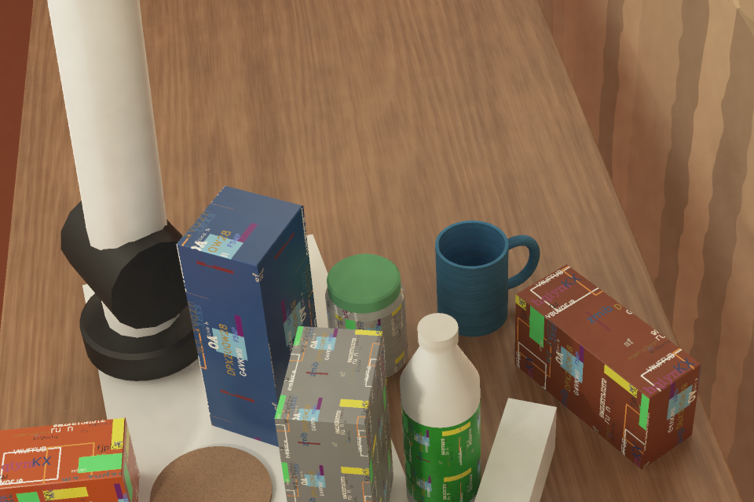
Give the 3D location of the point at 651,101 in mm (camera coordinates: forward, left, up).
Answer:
(1704, -326, 178)

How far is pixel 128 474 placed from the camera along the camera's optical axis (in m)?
1.16

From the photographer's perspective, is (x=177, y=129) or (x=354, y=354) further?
(x=177, y=129)

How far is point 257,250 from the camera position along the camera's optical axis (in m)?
1.10

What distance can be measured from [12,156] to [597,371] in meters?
1.92

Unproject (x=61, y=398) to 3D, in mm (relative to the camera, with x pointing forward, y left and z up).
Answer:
(1287, 283, -132)

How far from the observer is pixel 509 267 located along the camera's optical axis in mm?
1386

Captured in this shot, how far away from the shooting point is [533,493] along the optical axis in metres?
1.13

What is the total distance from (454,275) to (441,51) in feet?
1.55

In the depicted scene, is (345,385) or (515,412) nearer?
(345,385)

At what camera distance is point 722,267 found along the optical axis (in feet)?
4.93

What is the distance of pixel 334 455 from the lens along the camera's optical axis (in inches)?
41.08

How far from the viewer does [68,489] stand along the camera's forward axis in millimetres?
1127

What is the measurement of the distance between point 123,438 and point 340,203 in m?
0.41

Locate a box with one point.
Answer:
(247,303)

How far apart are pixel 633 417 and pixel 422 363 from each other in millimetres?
205

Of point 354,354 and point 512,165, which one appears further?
point 512,165

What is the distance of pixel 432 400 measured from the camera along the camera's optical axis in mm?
1072
